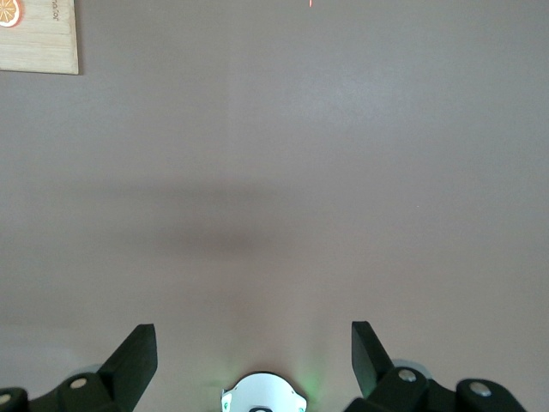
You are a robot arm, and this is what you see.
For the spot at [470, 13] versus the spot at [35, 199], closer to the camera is the spot at [470, 13].
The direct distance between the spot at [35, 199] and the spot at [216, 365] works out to 51.6cm.
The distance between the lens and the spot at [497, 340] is 69.1cm.
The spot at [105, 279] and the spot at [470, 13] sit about 85.8cm from each other.
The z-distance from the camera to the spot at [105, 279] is 70.1cm.
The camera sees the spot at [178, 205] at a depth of 65.9cm.
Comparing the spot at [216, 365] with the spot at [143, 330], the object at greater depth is the spot at [216, 365].
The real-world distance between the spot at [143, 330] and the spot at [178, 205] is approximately 53.4cm.
